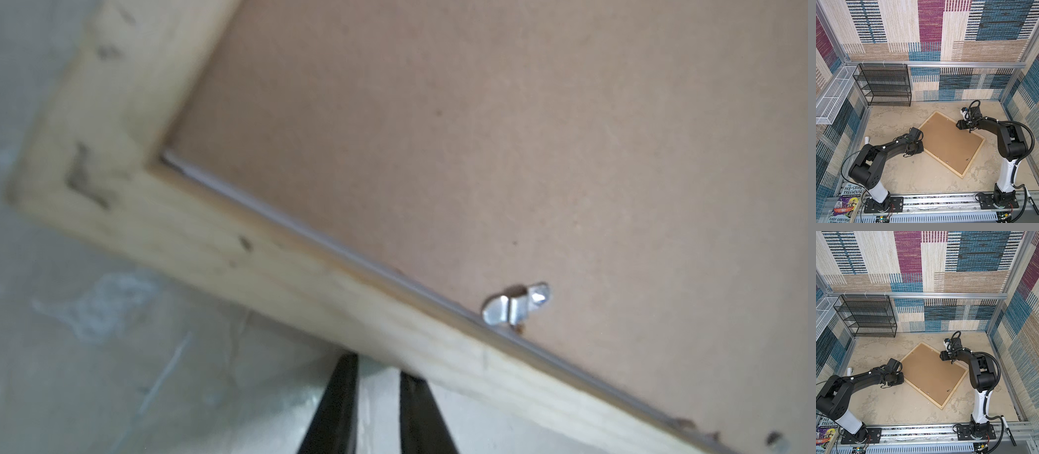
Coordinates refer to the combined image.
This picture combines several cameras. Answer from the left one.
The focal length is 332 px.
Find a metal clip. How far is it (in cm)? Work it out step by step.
Pixel: (516, 305)
Edge pixels: (493, 327), (530, 285)
Apparent span = √((530 − 493)² + (327 − 285)²) = 56 px
Physical span ≈ 1.6 cm
Depth = focal length × physical span / apparent span = 332 × 1.6 / 56 = 9.5 cm
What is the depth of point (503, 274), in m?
0.10
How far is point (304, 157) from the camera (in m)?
0.07
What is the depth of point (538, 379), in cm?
9.6
